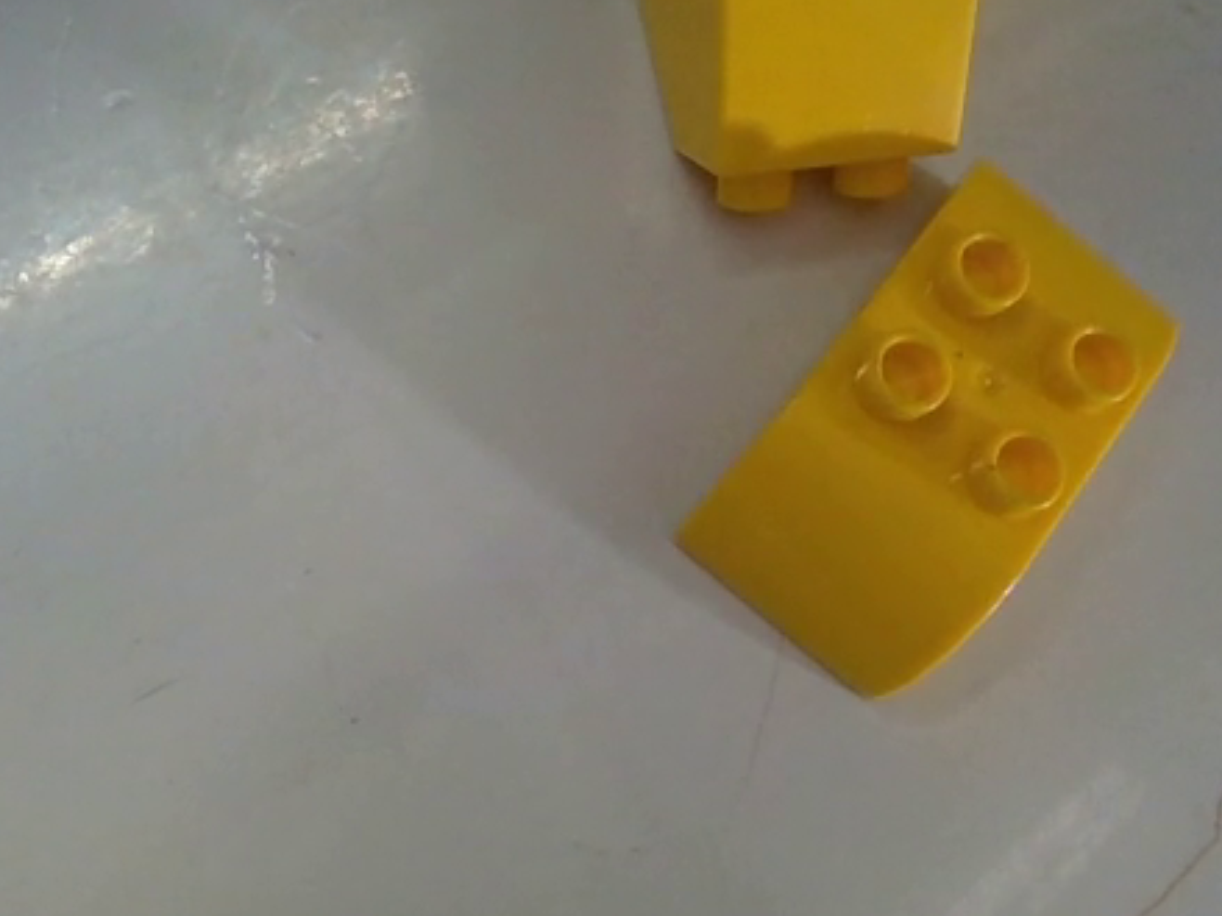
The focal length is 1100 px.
Q: What's the grasp width for the yellow lego at (894,502)? Use a full sentence.
A: The physical width of the yellow lego at (894,502) comes out to 3.1 cm.
Q: The yellow lego at (894,502): how long? Use a full sentence.
A: The object referred to as the yellow lego at (894,502) is roughly 5.8 cm long.
